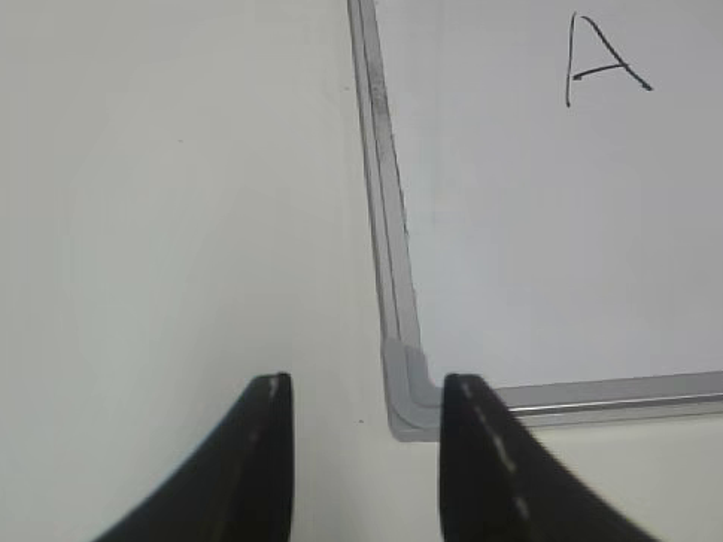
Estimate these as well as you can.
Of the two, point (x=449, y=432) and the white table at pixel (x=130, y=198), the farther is the white table at pixel (x=130, y=198).
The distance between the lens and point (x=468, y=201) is forty-seven centimetres.
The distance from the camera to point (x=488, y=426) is ten centimetres.
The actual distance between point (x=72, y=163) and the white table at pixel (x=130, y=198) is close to six centimetres.
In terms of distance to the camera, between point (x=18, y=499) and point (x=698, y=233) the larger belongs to point (x=698, y=233).
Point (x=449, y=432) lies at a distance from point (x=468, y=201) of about thirty-seven centimetres.
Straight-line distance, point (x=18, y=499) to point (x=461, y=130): thirty-four centimetres.
